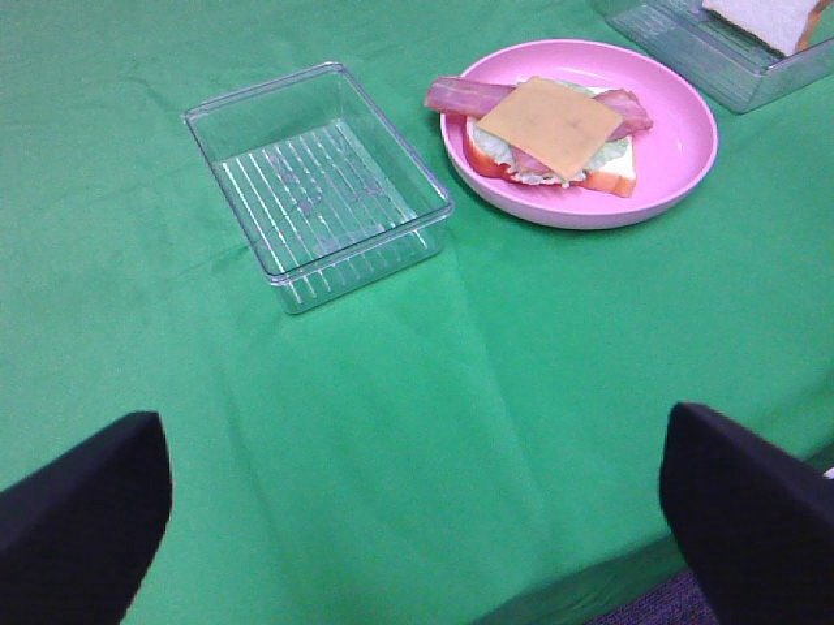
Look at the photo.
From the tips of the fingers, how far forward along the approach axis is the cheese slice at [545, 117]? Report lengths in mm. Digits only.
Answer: 405
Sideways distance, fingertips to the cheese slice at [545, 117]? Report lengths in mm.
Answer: right 106
